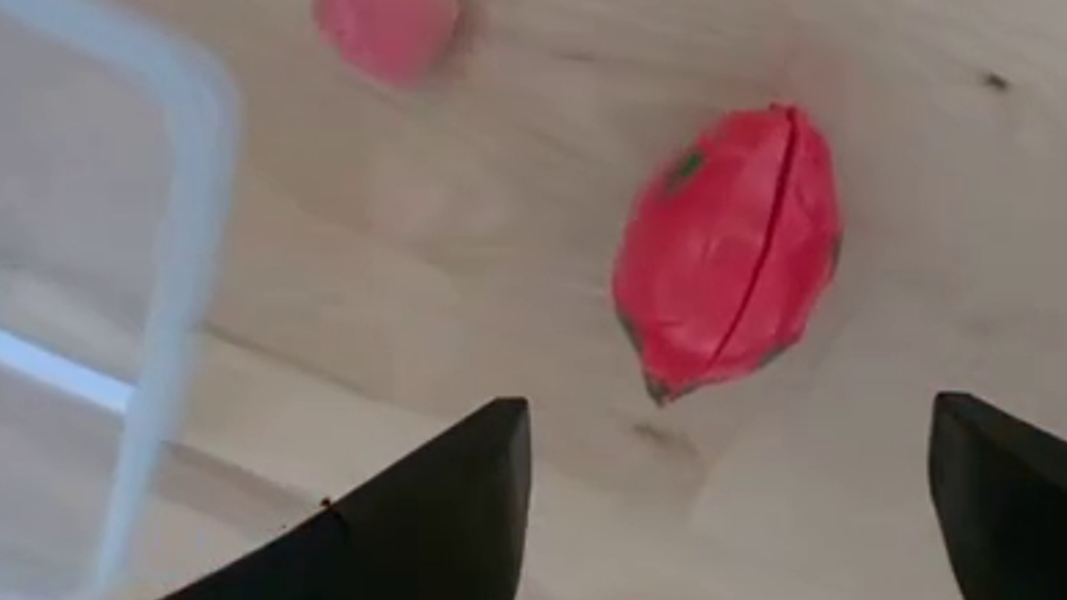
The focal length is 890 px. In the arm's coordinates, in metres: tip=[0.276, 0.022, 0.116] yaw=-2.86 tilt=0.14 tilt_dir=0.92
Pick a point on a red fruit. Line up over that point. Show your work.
Red fruit: pixel (732, 229)
Going straight down, the gripper lands at: (741, 192)
Error right in the image ≈ -0.001 m
Error up in the image ≈ -0.007 m
Image right, in the arm's axes = (cos(yaw), sin(yaw)) = (cos(-2.86), sin(-2.86)) = (-0.961, -0.278)
Image up, in the arm's axes = (-sin(yaw), cos(yaw)) = (0.278, -0.961)
Move = error right × image right + error up × image up = -0.001 × (-0.961, -0.278) + (-0.007) × (0.278, -0.961) = (-0.001, 0.007) m
New position = tip + move = (0.276, 0.022) + (-0.001, 0.007) = (0.275, 0.029) m
Distance to move = √((-0.001)² + 0.007²) = 0.007 m
Lined up already (within 0.02 m)? 0.007 < 0.02, so yes
